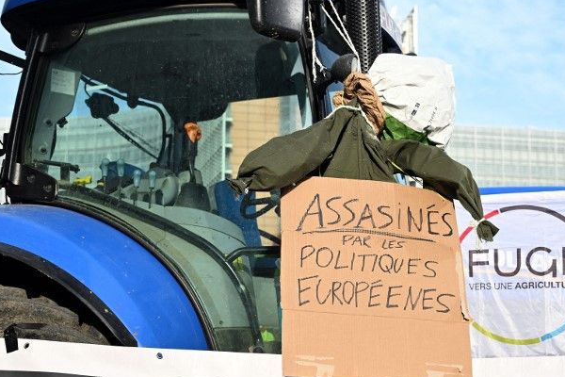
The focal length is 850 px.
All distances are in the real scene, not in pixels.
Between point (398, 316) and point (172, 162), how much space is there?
3.76 feet

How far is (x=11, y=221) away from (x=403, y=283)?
1.33 metres

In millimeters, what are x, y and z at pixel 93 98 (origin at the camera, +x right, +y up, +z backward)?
(-761, 362, -3461)

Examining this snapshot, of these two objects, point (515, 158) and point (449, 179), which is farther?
point (515, 158)

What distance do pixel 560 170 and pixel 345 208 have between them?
133 ft

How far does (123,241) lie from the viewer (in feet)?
9.96

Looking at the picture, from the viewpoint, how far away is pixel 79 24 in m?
3.55

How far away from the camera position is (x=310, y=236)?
260 centimetres

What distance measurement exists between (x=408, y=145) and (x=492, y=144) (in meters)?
39.4

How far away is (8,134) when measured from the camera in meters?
3.67

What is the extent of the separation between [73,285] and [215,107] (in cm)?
93

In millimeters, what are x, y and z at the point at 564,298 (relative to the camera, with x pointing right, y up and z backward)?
(2361, -918, -7070)

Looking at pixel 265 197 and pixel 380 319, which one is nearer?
pixel 380 319

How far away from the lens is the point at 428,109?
2.64 m

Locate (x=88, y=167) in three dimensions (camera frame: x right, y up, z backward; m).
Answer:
(-0.76, 0.08, -3.38)

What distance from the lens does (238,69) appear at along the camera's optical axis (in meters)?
3.25

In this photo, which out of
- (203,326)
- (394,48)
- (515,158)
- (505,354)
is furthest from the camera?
(515,158)

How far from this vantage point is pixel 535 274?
23.6ft

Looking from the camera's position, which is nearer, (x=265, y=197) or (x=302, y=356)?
(x=302, y=356)

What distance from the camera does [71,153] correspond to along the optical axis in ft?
11.3

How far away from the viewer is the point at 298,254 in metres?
2.59

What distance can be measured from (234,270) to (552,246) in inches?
186

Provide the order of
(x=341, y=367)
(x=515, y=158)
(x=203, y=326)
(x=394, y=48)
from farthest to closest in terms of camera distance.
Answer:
1. (x=515, y=158)
2. (x=394, y=48)
3. (x=203, y=326)
4. (x=341, y=367)
